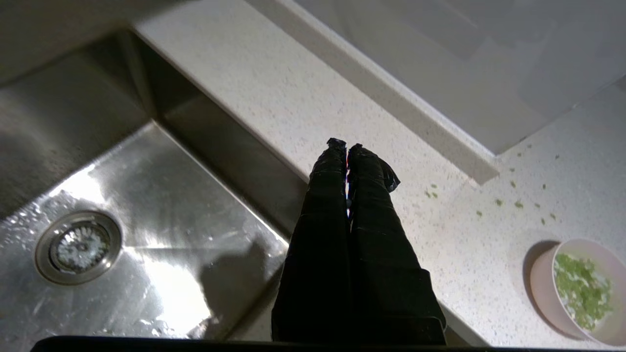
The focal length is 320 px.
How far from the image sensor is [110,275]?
0.503 metres

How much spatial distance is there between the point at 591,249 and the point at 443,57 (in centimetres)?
30.5

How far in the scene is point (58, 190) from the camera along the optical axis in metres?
0.528

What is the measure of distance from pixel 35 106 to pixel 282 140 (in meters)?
0.326

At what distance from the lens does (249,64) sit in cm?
44.7

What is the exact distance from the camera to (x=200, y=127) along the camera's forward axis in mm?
507

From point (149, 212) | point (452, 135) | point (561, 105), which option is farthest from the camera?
point (149, 212)

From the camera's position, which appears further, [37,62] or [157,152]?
[157,152]

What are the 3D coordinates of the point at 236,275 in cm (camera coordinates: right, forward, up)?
(-13.3, 54.3, -16.1)

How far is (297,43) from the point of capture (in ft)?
1.574

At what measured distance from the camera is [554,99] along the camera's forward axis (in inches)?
12.99

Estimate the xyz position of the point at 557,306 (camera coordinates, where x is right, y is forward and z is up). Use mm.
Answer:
(279, 365, -144)

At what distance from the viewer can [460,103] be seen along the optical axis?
1.313 feet

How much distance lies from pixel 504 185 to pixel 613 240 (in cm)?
17.8

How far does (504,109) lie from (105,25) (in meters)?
0.523

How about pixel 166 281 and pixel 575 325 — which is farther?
pixel 166 281

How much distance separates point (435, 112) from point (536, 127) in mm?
116

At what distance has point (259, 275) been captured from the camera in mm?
551

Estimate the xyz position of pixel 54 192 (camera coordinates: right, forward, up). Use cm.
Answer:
(-43.3, 52.5, -2.0)

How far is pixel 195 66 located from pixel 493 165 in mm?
418

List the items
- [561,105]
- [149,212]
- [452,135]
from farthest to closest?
[149,212] > [452,135] > [561,105]

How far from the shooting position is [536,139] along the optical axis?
514 mm
